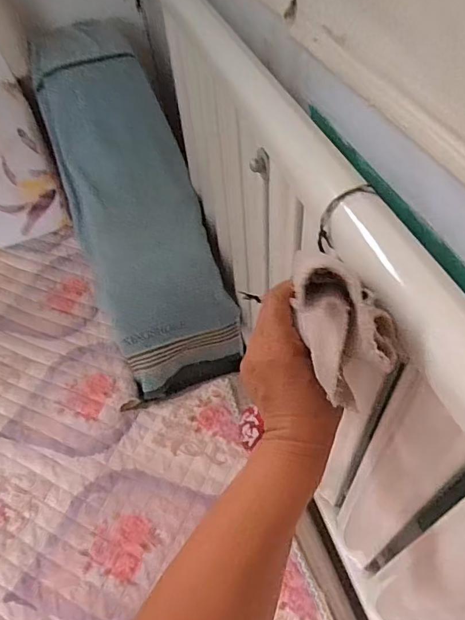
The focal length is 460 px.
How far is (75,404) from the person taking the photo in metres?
0.82

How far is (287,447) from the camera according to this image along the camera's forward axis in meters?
0.33

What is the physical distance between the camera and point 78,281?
39.06 inches

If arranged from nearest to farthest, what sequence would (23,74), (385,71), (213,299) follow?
(385,71) → (213,299) → (23,74)

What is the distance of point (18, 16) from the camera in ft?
3.18

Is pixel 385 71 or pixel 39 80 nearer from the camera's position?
pixel 385 71

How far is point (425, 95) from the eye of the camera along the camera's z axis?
0.30m

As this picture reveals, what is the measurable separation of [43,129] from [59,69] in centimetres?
13.0

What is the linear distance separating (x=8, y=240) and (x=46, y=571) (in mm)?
725

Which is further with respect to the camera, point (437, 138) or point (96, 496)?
point (96, 496)

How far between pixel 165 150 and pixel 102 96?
19.0 cm

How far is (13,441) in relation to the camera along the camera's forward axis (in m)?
0.78

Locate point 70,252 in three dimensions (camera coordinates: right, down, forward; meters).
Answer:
(-0.372, -0.133, 1.056)

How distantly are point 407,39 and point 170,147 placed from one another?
673 millimetres

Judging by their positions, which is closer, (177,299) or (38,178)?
(177,299)

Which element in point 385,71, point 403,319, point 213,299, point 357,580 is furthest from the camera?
point 213,299

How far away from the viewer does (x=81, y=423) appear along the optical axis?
2.629ft

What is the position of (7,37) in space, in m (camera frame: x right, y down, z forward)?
(-0.465, -0.563, 0.947)

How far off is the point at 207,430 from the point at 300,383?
1.615 ft

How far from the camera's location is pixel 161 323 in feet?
2.63

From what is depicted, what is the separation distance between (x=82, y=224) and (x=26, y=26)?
0.48 meters

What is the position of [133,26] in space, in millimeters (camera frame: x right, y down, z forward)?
(-250, -718, 1161)

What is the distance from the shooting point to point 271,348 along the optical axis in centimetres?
34.3
